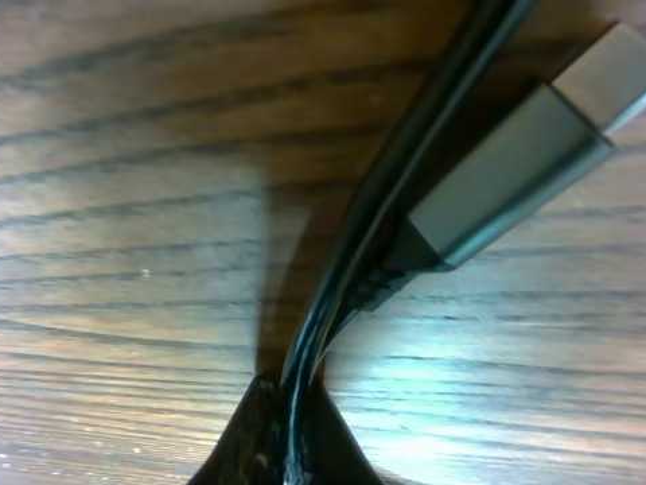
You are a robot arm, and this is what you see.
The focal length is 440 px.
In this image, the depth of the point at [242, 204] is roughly 6.4 centimeters.
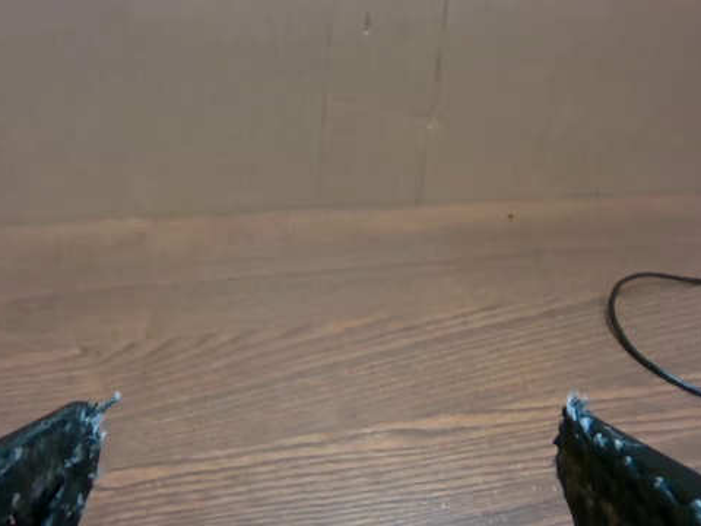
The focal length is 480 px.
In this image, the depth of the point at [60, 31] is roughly 47.3 centimeters.
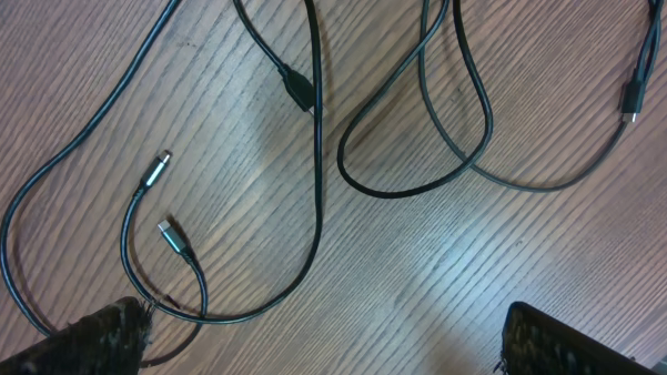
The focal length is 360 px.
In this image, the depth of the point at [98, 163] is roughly 27.5 centimeters.
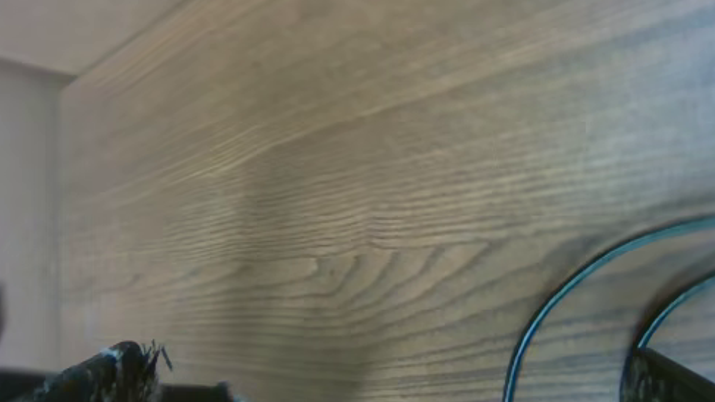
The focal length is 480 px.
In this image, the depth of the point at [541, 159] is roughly 23.7 centimeters.
